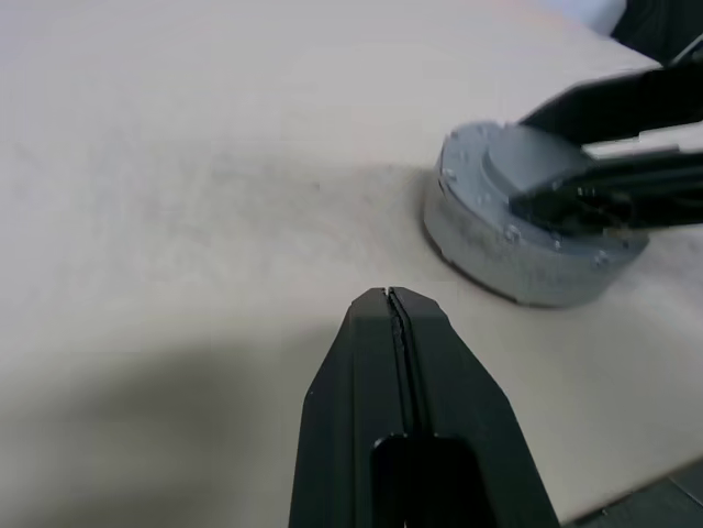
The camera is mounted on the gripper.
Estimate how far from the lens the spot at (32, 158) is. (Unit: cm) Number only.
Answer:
17
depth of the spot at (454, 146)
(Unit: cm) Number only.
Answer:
19
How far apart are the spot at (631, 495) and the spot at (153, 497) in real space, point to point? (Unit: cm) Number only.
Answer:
13
